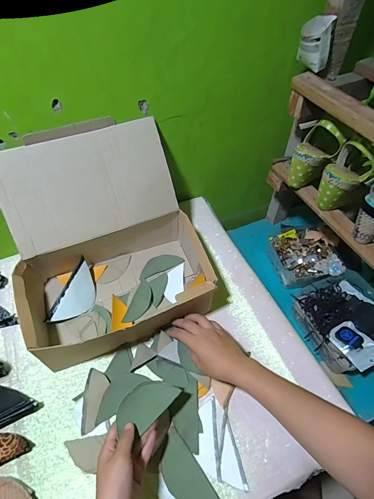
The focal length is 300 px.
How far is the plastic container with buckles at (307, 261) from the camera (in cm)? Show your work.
Endpoints: (273, 266), (335, 247)
Physical size ≈ 17.3 cm
Size in the image = √((335 − 273)² + (266 − 247)²) = 65 px
Distance = focal length × physical size / size in the image = 300 × 17.3 / 65 = 79.8 cm
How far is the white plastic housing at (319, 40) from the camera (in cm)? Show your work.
Endpoints: (327, 14), (315, 73)
Physical size ≈ 11.2 cm
Size in the image = √((327 − 315)² + (73 − 14)²) = 60 px
Distance = focal length × physical size / size in the image = 300 × 11.2 / 60 = 56.0 cm
